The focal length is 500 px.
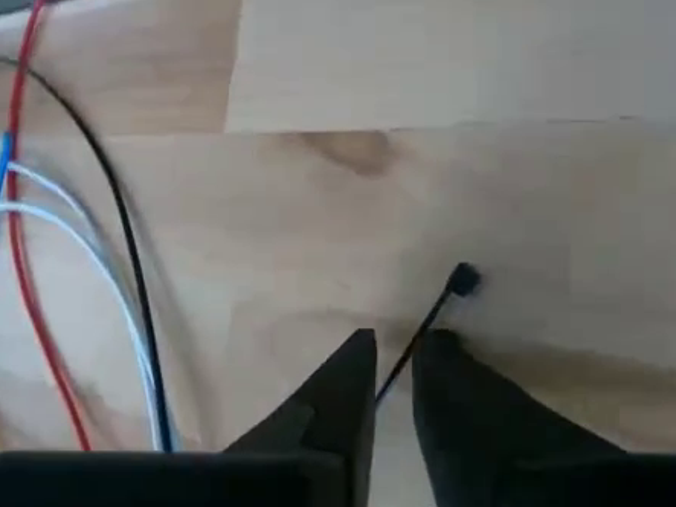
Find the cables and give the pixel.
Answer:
(22, 292)

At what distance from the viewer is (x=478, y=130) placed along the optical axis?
0.300 feet

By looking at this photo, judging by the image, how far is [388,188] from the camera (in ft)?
0.327

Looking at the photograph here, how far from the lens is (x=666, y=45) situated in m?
0.079

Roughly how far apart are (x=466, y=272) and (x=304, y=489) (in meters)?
0.062

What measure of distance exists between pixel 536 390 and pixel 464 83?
58mm

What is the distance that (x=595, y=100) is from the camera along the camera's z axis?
0.083 meters

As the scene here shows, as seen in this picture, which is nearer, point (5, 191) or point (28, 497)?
point (28, 497)

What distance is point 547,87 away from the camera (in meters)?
0.087

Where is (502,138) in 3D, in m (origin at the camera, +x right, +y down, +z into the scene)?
(0.030, -0.021, 0.089)

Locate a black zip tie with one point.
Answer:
(431, 316)

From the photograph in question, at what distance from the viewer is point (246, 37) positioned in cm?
11.8

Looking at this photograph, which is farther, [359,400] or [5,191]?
[5,191]

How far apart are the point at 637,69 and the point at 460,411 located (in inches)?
2.48

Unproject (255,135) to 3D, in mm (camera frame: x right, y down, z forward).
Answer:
(-19, -27, 115)

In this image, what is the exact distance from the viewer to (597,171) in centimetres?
8.1

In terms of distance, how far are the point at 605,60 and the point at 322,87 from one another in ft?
0.180

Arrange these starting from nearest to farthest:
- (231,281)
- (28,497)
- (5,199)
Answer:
1. (28,497)
2. (231,281)
3. (5,199)

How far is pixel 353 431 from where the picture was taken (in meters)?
0.063
